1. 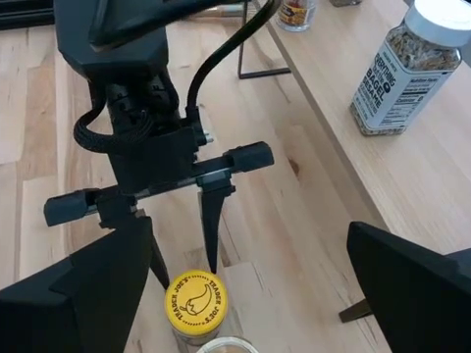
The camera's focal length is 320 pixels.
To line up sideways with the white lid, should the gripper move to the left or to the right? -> right
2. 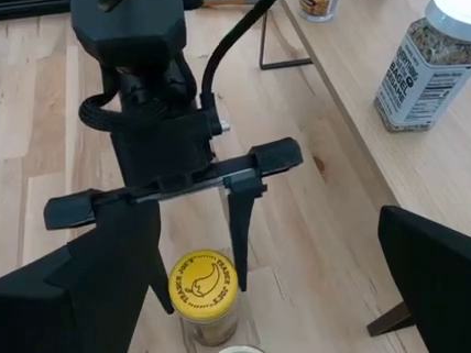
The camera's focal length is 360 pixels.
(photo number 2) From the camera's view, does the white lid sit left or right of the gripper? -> right
